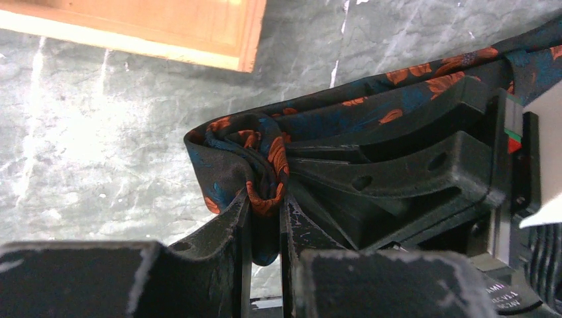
* **the point at x=492, y=144 depth:** 3.8 inches
* **estimated depth of the point at x=289, y=140:** 7.4 inches
* **the point at x=48, y=157 camera depth:** 6.8 inches
* **the point at x=289, y=140 ↔ the point at x=492, y=144 distance:** 4.5 inches
* **distance from camera to the point at x=457, y=72:** 7.6 inches
